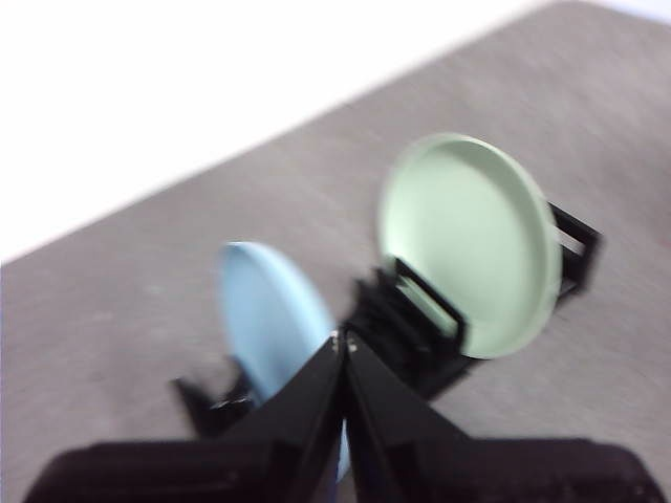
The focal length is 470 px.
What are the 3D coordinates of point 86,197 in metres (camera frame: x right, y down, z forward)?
(-0.371, -0.079, 0.693)

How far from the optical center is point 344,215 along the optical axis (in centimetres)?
63.5

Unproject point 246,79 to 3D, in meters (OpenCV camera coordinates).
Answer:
(-0.145, -0.261, 0.721)

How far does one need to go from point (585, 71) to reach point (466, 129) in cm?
23.4

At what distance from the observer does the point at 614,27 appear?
0.839m

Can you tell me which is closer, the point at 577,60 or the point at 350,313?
the point at 350,313

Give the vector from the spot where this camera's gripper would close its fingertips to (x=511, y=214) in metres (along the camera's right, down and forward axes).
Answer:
(0.147, -0.060, 0.285)

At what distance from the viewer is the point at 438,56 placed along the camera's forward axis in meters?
0.871

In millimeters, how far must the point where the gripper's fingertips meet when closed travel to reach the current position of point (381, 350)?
344

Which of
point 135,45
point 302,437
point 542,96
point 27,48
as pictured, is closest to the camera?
point 302,437

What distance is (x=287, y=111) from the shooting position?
2.588 feet

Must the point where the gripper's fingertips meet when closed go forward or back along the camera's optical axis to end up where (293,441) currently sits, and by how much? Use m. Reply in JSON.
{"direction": "back", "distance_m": 0.058}

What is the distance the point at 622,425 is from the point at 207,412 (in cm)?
35.8

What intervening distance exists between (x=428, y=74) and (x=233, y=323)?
0.591 m

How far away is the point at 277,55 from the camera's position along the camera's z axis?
724 mm

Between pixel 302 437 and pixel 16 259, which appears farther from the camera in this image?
pixel 16 259

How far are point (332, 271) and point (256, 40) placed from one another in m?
0.373

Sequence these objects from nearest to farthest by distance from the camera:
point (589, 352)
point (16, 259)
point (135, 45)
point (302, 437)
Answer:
1. point (302, 437)
2. point (589, 352)
3. point (135, 45)
4. point (16, 259)

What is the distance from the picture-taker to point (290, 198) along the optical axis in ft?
2.207

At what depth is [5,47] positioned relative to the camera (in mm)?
550

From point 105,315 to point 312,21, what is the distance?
0.512 metres

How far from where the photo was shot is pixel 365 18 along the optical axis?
2.524 feet

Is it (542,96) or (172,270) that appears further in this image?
(542,96)

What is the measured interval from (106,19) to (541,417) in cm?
65.5

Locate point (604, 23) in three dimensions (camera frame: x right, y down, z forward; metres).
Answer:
(0.468, -0.411, 0.856)

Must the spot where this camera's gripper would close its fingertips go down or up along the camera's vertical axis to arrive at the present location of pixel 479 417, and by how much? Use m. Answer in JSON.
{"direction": "down", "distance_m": 0.123}

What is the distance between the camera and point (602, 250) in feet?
1.738
